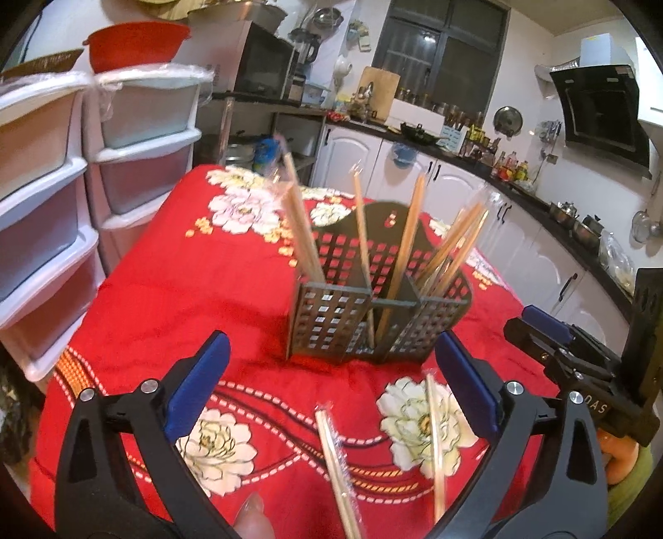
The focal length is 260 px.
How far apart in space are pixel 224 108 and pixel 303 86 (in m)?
0.679

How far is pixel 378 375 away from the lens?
260 mm

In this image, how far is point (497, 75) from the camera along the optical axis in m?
1.483

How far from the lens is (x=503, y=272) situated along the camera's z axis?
1149mm

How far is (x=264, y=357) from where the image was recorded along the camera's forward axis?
249 millimetres

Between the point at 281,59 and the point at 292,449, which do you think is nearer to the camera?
the point at 292,449

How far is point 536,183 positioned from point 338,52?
1922mm

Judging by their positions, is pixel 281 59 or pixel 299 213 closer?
pixel 299 213

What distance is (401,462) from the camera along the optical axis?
179 mm

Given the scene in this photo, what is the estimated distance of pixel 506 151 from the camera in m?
1.778

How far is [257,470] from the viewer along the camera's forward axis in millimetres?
154

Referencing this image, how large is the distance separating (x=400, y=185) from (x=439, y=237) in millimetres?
1275

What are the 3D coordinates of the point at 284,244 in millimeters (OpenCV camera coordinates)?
(-78, -33, 424)

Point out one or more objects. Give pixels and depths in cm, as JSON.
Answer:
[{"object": "red flowered tablecloth", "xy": [186, 290], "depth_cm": 28.7}, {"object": "dark counter", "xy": [517, 186], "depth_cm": 121.7}, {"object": "dark grey slotted utensil holder", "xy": [331, 319], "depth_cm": 23.0}]

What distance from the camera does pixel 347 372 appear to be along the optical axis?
0.257 m

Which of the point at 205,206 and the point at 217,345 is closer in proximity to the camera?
the point at 217,345

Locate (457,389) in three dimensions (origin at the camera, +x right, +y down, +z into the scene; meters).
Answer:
(0.051, 0.050, 0.085)

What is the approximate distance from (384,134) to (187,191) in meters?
1.501
